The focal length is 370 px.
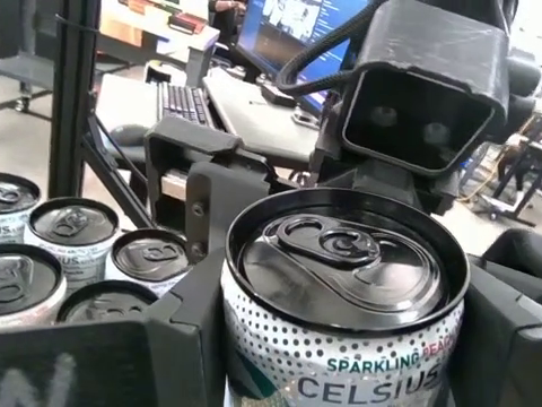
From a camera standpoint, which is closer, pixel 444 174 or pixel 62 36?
pixel 444 174

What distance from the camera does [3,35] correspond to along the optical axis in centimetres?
263.9

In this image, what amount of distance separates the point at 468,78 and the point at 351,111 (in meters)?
0.04

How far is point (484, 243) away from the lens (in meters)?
3.78

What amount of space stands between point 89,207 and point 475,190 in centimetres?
557.3

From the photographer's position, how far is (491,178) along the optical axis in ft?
16.30

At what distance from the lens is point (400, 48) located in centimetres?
13.2

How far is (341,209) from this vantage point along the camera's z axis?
0.10m

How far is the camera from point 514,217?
463.0 cm

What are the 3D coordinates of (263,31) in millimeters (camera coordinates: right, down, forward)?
(-23, -580, 1240)

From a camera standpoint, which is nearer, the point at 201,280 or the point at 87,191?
the point at 201,280

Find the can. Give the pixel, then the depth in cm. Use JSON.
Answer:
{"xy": [343, 282], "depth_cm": 7.7}

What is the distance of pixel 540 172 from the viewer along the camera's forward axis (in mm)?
4432

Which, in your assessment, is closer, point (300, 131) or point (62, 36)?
point (62, 36)

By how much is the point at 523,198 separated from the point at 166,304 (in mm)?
5661

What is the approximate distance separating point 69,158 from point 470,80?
0.51 metres

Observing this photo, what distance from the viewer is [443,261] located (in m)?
0.09

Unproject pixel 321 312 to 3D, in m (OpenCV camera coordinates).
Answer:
(0.010, 0.021, 0.070)
